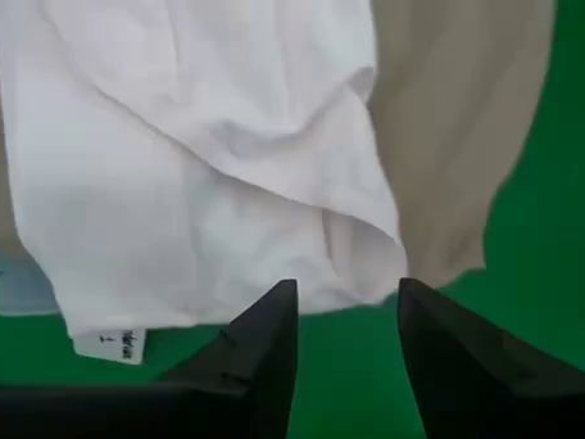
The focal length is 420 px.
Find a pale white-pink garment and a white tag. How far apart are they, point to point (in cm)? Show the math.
Pale white-pink garment: pixel (199, 185), depth ≈ 14.5 cm
White tag: pixel (113, 345), depth ≈ 23.2 cm
Offset across the image ≈ 10.8 cm
Depth offset = 23.2 - 14.5 = 8.7 cm
Distance = √(offset across the image² + depth offset²) = √(10.8² + 8.7²) = 13.9 cm
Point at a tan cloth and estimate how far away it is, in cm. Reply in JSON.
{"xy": [463, 46], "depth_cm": 16.4}
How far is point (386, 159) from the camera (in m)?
0.165
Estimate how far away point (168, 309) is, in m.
0.161
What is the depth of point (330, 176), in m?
0.155
